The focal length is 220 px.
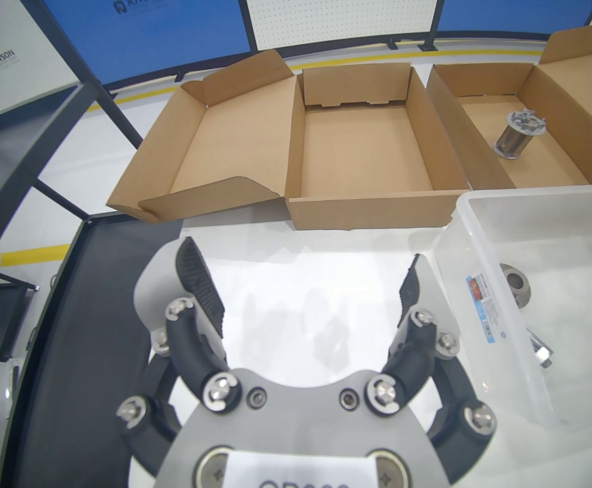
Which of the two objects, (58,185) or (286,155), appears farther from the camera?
(58,185)

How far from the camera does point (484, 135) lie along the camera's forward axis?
0.37 meters

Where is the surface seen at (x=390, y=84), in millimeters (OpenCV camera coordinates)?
(179, -295, 387)

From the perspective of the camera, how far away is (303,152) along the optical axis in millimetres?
382

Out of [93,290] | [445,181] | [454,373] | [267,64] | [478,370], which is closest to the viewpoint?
[454,373]

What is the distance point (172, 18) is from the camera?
1461 mm

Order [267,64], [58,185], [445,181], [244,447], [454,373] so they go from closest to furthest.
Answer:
[244,447] < [454,373] < [445,181] < [267,64] < [58,185]

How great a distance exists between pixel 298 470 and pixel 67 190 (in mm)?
1709

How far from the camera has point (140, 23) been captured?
1.47 meters

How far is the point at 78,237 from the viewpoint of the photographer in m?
0.61

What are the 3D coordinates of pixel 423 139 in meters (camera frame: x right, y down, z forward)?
(0.208, -0.169, 0.340)

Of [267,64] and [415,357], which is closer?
[415,357]

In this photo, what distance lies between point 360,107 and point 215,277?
408 mm

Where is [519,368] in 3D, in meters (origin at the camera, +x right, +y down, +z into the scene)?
(0.166, 0.089, 0.145)

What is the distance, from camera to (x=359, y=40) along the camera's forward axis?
5.216 ft

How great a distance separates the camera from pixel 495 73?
1.278 ft

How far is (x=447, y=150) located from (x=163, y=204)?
0.37m

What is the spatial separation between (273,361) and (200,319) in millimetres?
186

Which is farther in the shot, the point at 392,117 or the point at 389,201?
the point at 392,117

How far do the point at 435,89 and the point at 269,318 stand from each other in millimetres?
481

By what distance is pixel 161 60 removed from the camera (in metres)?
1.68

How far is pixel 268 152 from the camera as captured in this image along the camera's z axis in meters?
0.31

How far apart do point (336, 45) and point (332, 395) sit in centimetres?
222.2
